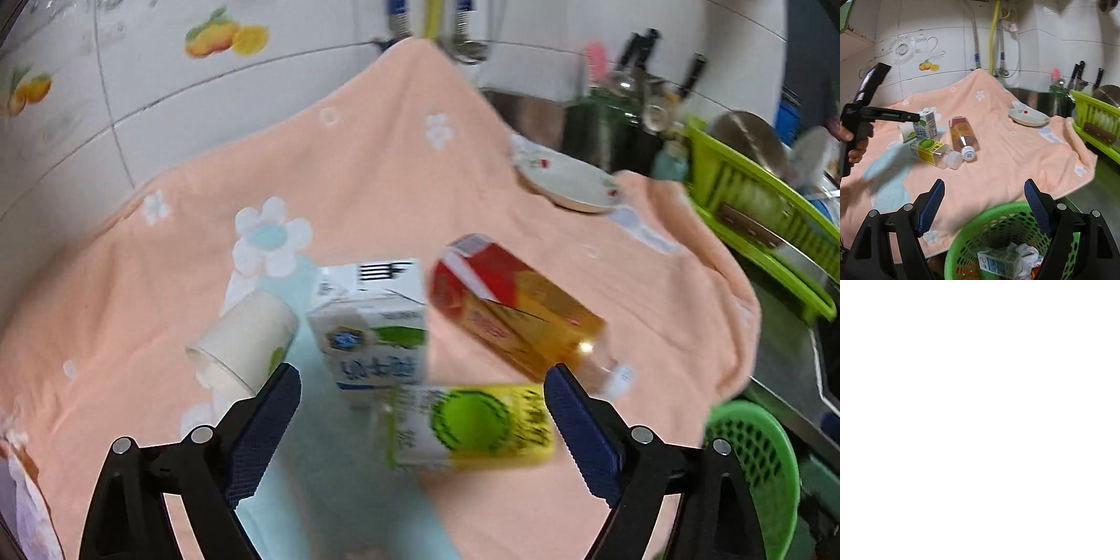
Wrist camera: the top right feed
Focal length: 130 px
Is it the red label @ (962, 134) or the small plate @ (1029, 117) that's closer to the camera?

The red label.

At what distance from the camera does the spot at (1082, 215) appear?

~5.9 centimetres.

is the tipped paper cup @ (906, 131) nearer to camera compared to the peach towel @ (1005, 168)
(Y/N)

N.

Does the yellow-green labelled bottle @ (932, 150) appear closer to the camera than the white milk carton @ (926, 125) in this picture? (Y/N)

Y.

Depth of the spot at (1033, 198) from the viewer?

~9.2 centimetres.

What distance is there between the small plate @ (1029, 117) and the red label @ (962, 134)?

~37.2 centimetres.

